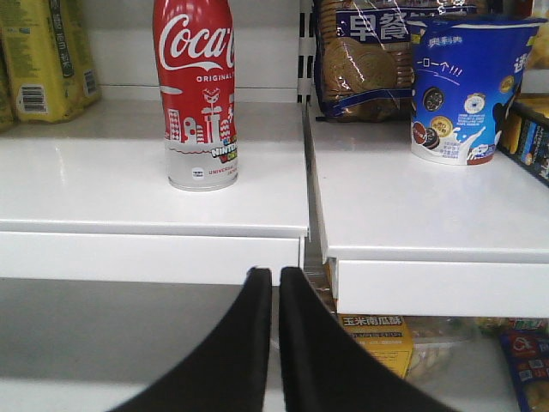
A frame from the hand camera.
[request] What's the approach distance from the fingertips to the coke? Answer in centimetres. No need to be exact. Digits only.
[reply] 17
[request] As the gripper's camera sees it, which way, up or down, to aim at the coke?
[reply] up
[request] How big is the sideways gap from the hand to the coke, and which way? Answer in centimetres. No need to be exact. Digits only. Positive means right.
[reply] -5
